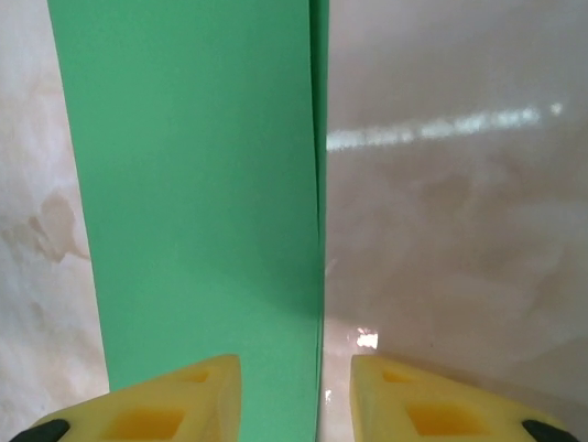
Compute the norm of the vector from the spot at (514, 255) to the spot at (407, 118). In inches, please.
About 1.2 inches apart.
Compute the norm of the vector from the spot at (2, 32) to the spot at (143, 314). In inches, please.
About 4.4 inches apart.
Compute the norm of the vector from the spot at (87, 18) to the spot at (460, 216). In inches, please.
About 4.6 inches apart.
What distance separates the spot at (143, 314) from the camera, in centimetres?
Approximately 14.8 centimetres.
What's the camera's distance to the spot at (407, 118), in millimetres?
About 79 millimetres from the camera.
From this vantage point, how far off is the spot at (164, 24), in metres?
The spot at (164, 24) sits about 0.106 metres away.
